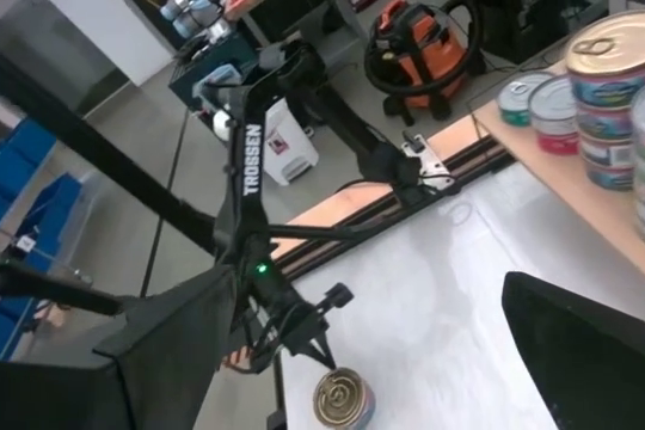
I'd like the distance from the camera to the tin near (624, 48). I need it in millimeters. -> Roughly 344 mm from the viewpoint.
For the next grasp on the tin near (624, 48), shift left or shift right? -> For the tin near (624, 48), it's right.
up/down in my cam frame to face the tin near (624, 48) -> In the picture, up.
